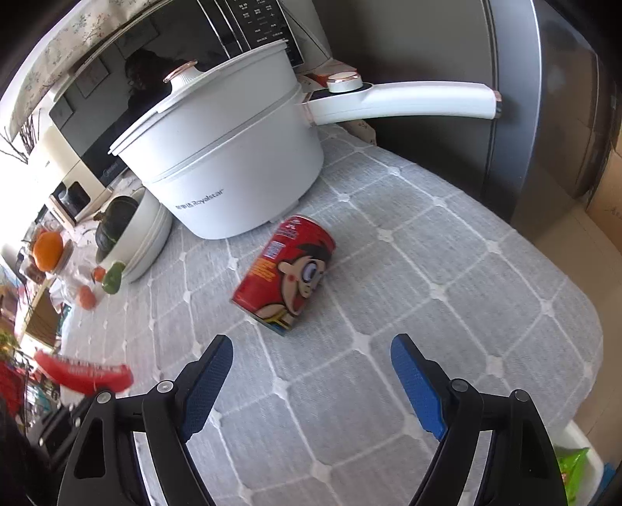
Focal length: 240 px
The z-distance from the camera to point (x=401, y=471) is 0.110 metres.
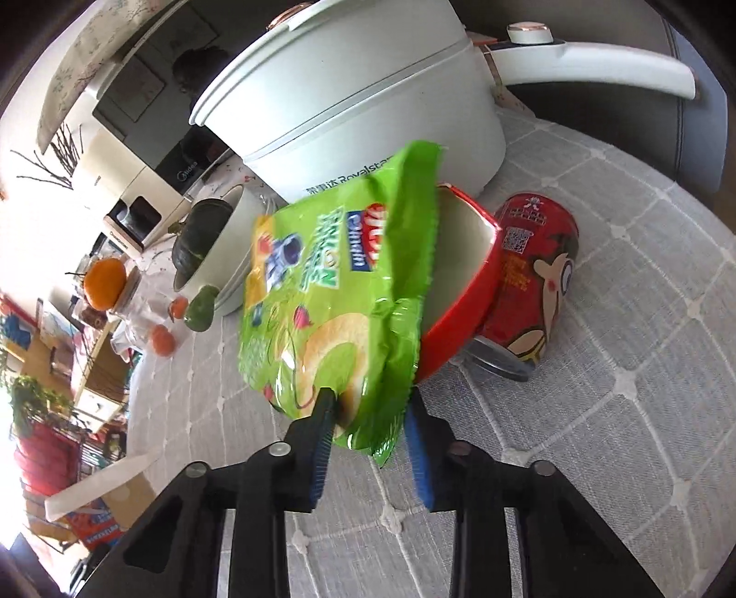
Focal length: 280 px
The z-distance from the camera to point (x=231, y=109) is 0.118 metres.
